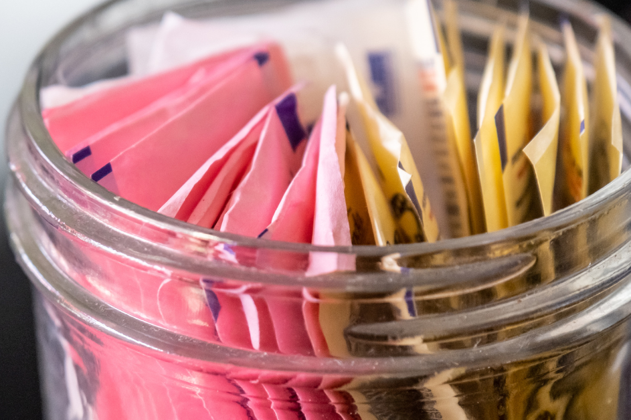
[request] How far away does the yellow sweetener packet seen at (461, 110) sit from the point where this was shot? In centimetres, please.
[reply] 17 centimetres
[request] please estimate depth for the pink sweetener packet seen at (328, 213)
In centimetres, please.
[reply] 16 centimetres
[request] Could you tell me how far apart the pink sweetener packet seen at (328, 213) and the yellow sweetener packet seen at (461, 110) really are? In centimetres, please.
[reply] 3 centimetres
